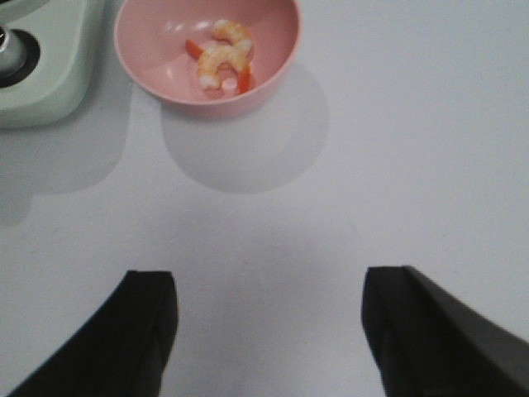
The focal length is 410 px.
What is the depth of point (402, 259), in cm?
28.8
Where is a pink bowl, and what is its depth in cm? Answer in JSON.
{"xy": [153, 29], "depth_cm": 32.1}
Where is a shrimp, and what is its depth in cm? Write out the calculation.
Pixel: (230, 31)
Endpoints: (214, 23), (252, 45)
Apparent span = √((252 − 214)² + (45 − 23)²) = 44 px
True span ≈ 3.8 cm
Depth = focal length × true span ÷ apparent span = 410 × 3.8 ÷ 44 = 35.4 cm
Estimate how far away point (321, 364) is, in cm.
26.7
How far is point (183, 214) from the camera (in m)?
0.307
